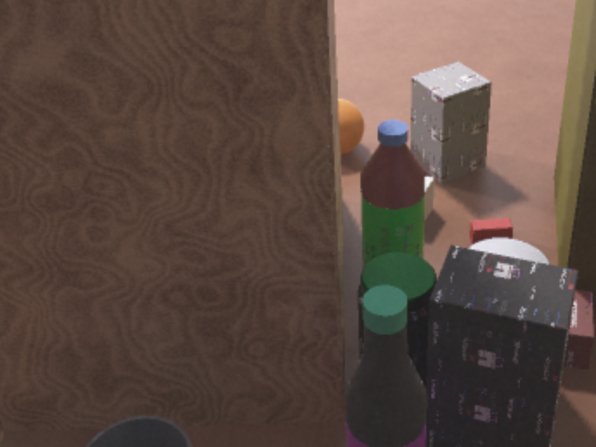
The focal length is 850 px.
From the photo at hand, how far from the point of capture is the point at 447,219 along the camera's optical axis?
3.328 ft

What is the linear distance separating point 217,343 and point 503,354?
0.240 meters

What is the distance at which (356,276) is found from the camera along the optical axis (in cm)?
94.4

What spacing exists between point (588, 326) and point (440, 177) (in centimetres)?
32.1

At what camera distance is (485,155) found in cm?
108.5

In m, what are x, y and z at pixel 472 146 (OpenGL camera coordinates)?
(0.221, 0.097, -1.063)

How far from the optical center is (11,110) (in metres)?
0.597

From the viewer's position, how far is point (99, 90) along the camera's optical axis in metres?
0.586

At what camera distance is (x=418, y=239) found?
88.7cm

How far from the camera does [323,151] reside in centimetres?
61.0

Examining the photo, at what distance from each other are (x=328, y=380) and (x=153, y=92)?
31.1 cm

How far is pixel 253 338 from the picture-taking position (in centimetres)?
72.7

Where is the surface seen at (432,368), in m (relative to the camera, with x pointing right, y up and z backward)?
(0.106, -0.114, -0.679)

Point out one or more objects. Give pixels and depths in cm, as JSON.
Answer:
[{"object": "box", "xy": [449, 120], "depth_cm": 101.9}, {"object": "bottle", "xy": [385, 425], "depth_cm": 60.7}]
